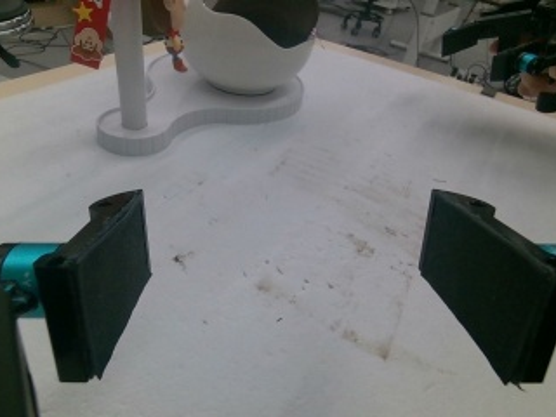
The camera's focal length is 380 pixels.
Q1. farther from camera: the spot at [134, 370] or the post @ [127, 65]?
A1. post @ [127, 65]

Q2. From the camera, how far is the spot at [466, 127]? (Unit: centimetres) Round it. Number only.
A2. 45

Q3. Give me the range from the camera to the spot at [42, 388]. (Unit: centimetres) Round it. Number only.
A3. 15

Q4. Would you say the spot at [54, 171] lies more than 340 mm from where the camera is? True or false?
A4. False

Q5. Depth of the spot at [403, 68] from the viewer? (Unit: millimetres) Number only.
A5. 646

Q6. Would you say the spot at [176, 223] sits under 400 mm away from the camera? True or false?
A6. True

